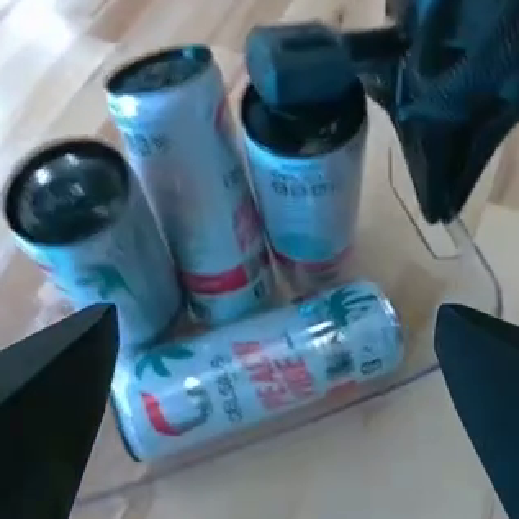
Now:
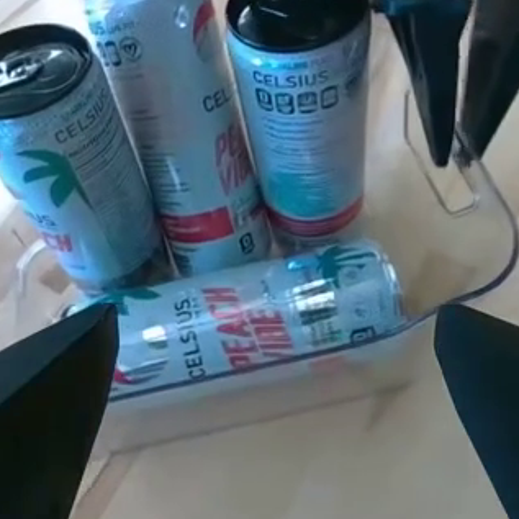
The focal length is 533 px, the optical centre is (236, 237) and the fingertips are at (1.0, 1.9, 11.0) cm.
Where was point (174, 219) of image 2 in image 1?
[195, 275]
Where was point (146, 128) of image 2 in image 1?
[171, 205]
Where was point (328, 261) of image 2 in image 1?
[336, 305]
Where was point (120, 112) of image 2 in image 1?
[146, 195]
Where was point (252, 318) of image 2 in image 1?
[279, 366]
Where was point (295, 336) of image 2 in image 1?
[316, 375]
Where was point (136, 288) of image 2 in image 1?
[168, 345]
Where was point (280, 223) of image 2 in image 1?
[286, 265]
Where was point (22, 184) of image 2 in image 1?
[73, 285]
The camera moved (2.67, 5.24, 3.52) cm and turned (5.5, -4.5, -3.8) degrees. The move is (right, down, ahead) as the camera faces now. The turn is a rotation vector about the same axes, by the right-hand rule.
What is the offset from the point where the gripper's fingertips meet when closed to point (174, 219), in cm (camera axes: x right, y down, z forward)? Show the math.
Same point in image 1: (195, 275)
Lens distortion: small
Corrected for the turn = (195, 275) rotated by (-5.5, 4.5, 3.8) degrees = (233, 325)
Disparity in y = 325 - 219 = 106 px
Pixels from centre = 325 - 237 = 88 px
Depth = (focal length · move down - pixels from centre · move ahead) / disparity = (533 · 5.24 - 88 · 3.52) / 106 = (2792.92 - 309.76) / 106 = 2483.16 / 106 = 23.4 cm
Right of the camera = (x - centre x) · depth / focal length = (174 - 236) · 23.4 / 533 = -2.7 cm
Down from the camera = (y - centre y) · depth / focal length = (219 - 237) · 23.4 / 533 = -0.8 cm
Offset = (right, down, depth) - fingertips = (-2.7, -0.8, 23.4) - (1.0, 1.9, 11.0) = (-3.7, -2.7, 12.4) cm
Would closing now pinch that exact spot? no
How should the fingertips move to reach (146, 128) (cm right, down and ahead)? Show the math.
Same point in image 1: (171, 205)
Lens distortion: small
Corrected for the turn = (171, 205) rotated by (-5.5, 4.5, 3.8) degrees = (214, 253)
Disparity in y = 253 - 128 = 125 px
Pixels from centre = 253 - 237 = 16 px
Depth = (focal length · move down - pixels from centre · move ahead) / disparity = (533 · 5.24 - 16 · 3.52) / 125 = (2792.92 - 56.32) / 125 = 2736.6 / 125 = 21.9 cm
Right of the camera = (x - centre x) · depth / focal length = (146 - 236) · 21.9 / 533 = -3.7 cm
Down from the camera = (y - centre y) · depth / focal length = (128 - 237) · 21.9 / 533 = -4.5 cm
Offset = (right, down, depth) - fingertips = (-3.7, -4.5, 21.9) - (1.0, 1.9, 11.0) = (-4.7, -6.4, 10.9) cm
Would closing now pinch that exact spot? no
